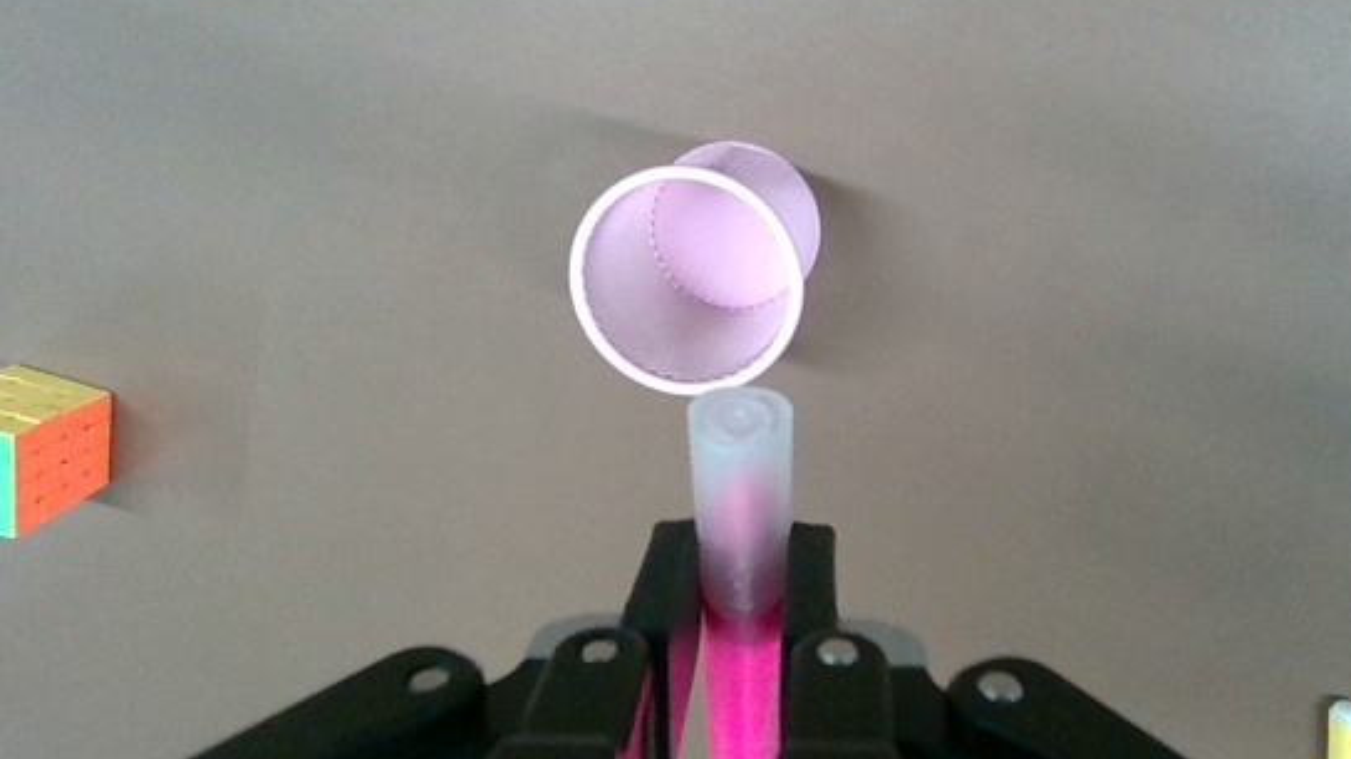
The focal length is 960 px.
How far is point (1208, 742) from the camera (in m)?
0.493
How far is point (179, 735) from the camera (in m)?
0.586
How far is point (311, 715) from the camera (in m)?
0.104
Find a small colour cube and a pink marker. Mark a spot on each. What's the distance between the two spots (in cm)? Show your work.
Small colour cube: pixel (53, 417), depth ≈ 49.3 cm
Pink marker: pixel (739, 425), depth ≈ 14.1 cm
Gap across the image ≈ 38.2 cm
Depth gap = 49.3 - 14.1 = 35.2 cm
Distance = √(gap across the image² + depth gap²) = √(38.2² + 35.2²) = 51.9 cm
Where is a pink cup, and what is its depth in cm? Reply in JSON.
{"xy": [697, 251], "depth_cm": 45.7}
